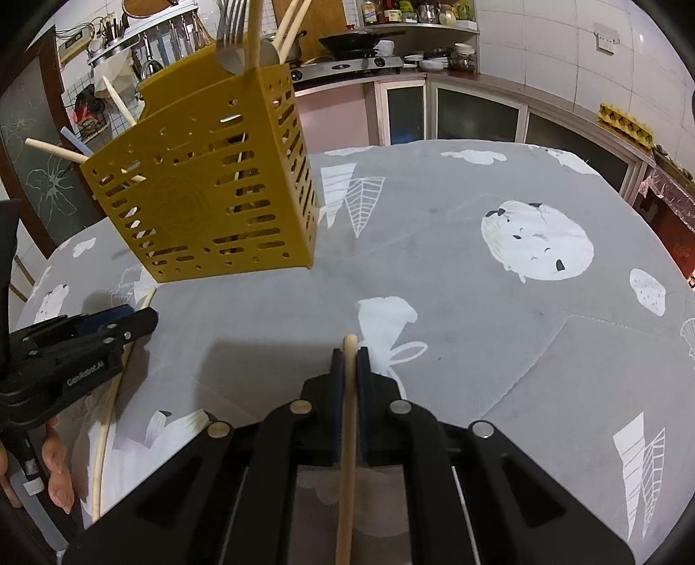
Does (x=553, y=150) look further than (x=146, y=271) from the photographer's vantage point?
Yes

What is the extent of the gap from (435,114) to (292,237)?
1.359m

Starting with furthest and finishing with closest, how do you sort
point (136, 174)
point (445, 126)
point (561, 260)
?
point (445, 126) > point (561, 260) > point (136, 174)

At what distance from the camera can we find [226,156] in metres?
0.120

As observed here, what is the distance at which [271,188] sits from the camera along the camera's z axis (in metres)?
0.138

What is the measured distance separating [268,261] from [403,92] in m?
1.271

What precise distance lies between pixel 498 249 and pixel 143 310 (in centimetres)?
26.1

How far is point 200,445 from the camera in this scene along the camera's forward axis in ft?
0.179

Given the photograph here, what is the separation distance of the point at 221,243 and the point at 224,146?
0.231 feet

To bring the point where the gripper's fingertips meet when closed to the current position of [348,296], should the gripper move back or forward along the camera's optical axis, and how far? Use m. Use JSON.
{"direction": "forward", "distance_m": 0.030}

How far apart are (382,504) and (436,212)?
0.197m

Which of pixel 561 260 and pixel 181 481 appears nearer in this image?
pixel 181 481

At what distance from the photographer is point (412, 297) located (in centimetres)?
15.2

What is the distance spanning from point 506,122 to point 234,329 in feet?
4.016

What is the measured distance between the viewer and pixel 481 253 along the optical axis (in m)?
0.166

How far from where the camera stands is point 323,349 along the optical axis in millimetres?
139

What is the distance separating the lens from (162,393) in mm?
128

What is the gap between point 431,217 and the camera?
194mm

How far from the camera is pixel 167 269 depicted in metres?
0.183

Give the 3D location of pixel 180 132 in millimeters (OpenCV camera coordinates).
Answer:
(-89, -81, 104)

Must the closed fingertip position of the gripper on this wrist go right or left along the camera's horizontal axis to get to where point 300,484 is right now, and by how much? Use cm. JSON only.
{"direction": "left", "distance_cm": 2.2}

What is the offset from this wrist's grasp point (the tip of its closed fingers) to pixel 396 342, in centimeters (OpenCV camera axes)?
(2.4, -0.7, 0.6)

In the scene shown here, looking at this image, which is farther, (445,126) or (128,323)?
(445,126)

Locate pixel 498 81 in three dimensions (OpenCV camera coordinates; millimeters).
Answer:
(743, -1005, 873)

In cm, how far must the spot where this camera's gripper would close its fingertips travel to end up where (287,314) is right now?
5.0

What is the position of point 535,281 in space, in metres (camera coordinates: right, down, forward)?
(0.124, -0.002, 0.146)

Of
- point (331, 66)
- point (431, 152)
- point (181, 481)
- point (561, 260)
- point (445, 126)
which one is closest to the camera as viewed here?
point (181, 481)
